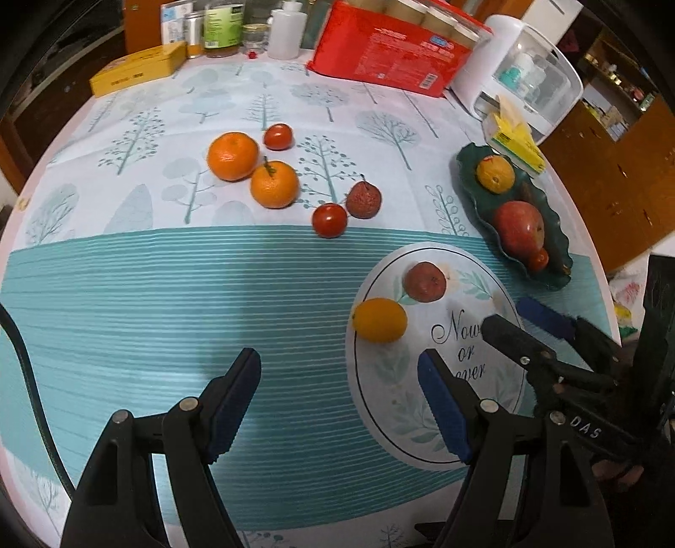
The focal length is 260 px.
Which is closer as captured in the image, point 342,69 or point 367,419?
point 367,419

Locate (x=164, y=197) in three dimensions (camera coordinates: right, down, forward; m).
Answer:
(-0.154, -0.079, 0.186)

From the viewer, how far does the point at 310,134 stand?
25.7cm

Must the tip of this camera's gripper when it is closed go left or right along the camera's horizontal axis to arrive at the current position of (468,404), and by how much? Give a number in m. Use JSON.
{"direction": "right", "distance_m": 0.045}

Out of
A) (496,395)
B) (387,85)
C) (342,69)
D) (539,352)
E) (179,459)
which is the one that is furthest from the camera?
(387,85)

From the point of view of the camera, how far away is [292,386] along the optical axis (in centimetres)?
16.1

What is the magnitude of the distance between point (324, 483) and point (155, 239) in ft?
0.732

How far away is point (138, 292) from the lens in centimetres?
15.4

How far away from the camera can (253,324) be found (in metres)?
0.170

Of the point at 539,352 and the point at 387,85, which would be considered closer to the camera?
the point at 539,352

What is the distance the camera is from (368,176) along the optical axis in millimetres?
250

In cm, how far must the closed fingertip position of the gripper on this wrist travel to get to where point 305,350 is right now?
4.7

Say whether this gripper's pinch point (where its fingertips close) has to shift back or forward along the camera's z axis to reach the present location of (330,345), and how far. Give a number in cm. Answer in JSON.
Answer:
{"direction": "forward", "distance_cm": 4.7}

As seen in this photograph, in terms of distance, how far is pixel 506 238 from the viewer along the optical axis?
22.6cm

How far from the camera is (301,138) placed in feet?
0.824

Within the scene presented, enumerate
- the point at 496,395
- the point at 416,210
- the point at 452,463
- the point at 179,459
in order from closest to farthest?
the point at 179,459
the point at 452,463
the point at 496,395
the point at 416,210

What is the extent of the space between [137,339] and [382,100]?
0.447 meters

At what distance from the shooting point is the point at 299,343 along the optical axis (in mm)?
173

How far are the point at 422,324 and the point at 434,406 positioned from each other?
0.116 metres

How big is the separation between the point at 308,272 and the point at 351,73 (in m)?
0.381

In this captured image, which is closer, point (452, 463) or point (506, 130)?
point (452, 463)

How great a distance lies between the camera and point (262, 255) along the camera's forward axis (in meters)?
0.190

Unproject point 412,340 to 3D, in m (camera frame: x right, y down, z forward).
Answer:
(0.060, 0.043, 0.194)

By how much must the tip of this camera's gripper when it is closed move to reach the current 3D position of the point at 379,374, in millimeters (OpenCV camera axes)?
(31, 29, 47)

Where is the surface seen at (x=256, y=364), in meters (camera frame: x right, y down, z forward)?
(-0.035, 0.035, 0.108)

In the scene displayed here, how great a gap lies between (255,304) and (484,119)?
57.7 centimetres

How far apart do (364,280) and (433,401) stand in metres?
0.122
